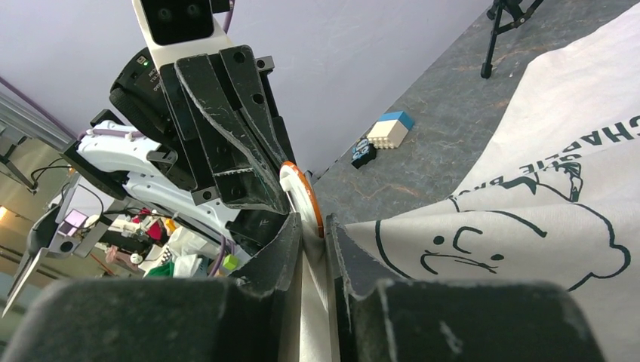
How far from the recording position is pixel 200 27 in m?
0.223

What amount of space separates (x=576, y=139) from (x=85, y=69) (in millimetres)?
804

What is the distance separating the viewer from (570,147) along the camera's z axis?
12.24 inches

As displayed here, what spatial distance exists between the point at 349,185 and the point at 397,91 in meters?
0.276

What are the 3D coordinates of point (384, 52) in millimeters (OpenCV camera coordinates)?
(144, -284, 710)

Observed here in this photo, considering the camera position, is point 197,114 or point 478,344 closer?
point 478,344

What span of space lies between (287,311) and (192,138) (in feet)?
0.589

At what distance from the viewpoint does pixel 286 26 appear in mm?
666

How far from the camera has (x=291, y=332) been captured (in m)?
0.076

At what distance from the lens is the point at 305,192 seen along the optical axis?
0.144 meters

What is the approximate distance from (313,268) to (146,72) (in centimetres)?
23.6

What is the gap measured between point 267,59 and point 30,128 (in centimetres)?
69.4

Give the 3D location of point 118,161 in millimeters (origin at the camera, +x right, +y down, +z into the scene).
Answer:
(-266, -28, 431)

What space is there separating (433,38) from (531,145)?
45.1 centimetres

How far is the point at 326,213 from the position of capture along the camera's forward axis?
0.628m

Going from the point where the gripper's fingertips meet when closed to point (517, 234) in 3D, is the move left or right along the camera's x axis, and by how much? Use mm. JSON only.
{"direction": "right", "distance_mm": 111}

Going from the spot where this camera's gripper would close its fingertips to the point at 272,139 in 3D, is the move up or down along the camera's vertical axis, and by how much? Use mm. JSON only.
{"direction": "up", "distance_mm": 41}

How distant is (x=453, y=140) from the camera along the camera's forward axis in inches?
18.63

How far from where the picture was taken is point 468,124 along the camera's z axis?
1.541 ft

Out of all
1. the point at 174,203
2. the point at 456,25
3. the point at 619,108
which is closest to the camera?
the point at 619,108

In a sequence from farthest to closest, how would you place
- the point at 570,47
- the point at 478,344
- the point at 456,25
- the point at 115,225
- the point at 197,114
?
the point at 115,225
the point at 456,25
the point at 570,47
the point at 197,114
the point at 478,344

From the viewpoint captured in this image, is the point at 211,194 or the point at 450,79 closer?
the point at 211,194

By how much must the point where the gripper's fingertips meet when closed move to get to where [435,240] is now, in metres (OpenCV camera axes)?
(0.066, 0.016, 0.031)

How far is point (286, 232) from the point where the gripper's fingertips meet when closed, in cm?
3.5

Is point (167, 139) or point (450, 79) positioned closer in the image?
point (167, 139)

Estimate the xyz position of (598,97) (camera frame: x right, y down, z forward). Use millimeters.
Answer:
(282, -85, 325)

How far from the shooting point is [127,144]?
0.405 m
